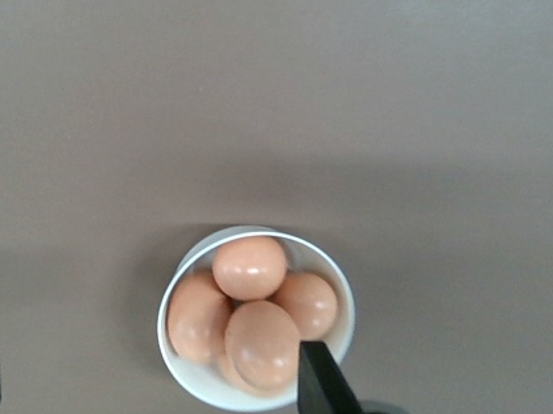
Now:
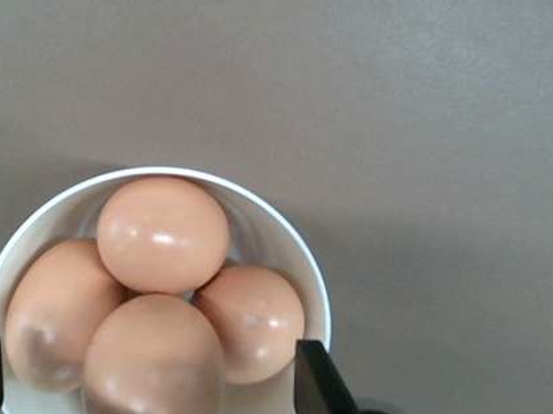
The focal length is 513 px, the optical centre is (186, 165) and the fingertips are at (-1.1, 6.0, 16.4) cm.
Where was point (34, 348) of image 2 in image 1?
[191, 341]
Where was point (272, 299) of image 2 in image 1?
[317, 292]
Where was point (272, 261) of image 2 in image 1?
[312, 268]
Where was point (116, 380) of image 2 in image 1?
[247, 350]
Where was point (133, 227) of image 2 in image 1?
[236, 267]
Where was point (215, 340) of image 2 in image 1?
[291, 320]
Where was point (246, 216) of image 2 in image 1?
[293, 245]
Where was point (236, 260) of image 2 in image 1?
[292, 269]
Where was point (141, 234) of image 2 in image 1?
[241, 270]
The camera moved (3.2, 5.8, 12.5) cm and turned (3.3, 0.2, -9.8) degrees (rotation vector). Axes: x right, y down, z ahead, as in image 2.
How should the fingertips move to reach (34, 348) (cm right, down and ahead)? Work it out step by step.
Same point in image 1: (191, 341)
Lens distortion: small
Corrected for the turn = (191, 341) rotated by (-3.3, -0.2, 9.8) degrees = (156, 373)
Parallax in x = 156 - 34 = 122 px
Pixels from centre = 156 - 186 = -30 px
Depth = (focal length * move right - pixels from centre * move ahead) / parallax = (513 * 3.2 - (-30) * 12.5) / 122 = (1641.6 - (-375)) / 122 = 2016.6 / 122 = 16.5 cm
Right of the camera = (x - centre x) * depth / focal length = (34 - 186) * 16.5 / 513 = -4.9 cm
Down from the camera = (y - centre y) * depth / focal length = (348 - 165) * 16.5 / 513 = 5.9 cm
From the fingertips = (right, down, depth) - fingertips = (-4.9, 5.9, 16.5) - (-1.1, 6.0, 16.4) = (-3.8, -0.1, 0.1) cm
Between the fingers? maybe
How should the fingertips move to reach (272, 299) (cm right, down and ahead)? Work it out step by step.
Same point in image 1: (317, 292)
Lens distortion: small
Corrected for the turn = (317, 292) rotated by (-3.3, -0.2, 9.8) degrees = (291, 344)
Parallax in y = 344 - 299 = 45 px
Pixels from centre = 344 - 165 = 179 px
Depth = (focal length * move down - pixels from centre * move ahead) / parallax = (513 * 5.8 - 179 * 12.5) / 45 = (2975.4 - 2237.5) / 45 = 737.9 / 45 = 16.4 cm
Right of the camera = (x - centre x) * depth / focal length = (272 - 186) * 16.4 / 513 = 2.7 cm
Down from the camera = (y - centre y) * depth / focal length = (299 - 165) * 16.4 / 513 = 4.3 cm
From the fingertips = (right, down, depth) - fingertips = (2.7, 4.3, 16.4) - (-1.1, 6.0, 16.4) = (3.8, -1.7, 0.0) cm
Between the fingers? maybe
